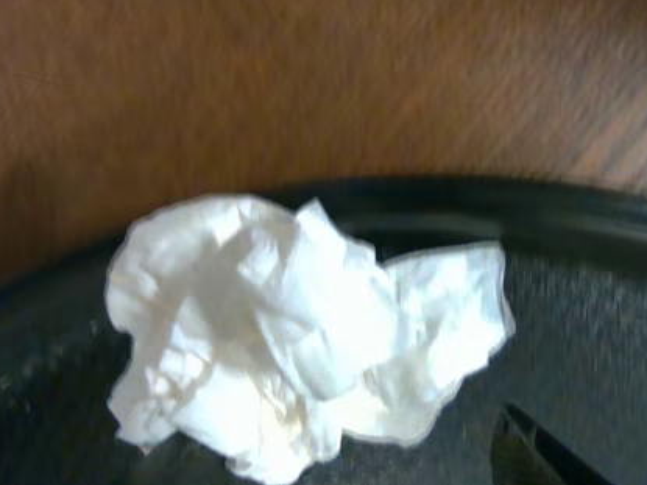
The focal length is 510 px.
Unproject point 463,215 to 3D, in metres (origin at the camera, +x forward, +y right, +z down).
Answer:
(0.104, 0.029, -0.005)

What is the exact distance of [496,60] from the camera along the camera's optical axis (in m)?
0.11

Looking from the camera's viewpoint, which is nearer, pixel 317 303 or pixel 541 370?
pixel 317 303

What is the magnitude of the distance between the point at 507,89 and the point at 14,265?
0.403 ft

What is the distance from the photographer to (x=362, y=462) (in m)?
0.12

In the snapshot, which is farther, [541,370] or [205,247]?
[541,370]

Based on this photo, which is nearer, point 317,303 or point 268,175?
point 317,303

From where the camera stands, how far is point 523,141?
0.355 ft

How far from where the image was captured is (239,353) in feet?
0.27

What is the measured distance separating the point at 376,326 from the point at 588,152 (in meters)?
0.06

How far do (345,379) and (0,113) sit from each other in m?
0.10

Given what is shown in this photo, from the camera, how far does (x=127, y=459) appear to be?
0.13 meters

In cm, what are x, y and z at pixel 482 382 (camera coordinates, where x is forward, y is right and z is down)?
(11.3, 3.7, 3.2)

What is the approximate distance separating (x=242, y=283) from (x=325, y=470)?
6.4 centimetres

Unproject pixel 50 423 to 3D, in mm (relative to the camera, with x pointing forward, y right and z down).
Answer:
(128, -66, 44)

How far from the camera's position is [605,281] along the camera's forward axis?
0.345ft

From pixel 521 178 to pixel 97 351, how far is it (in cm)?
10.5

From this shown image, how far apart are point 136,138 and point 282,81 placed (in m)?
0.04

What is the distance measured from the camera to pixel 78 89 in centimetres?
12.1

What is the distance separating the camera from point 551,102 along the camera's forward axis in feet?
0.35

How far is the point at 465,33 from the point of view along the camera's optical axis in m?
0.11
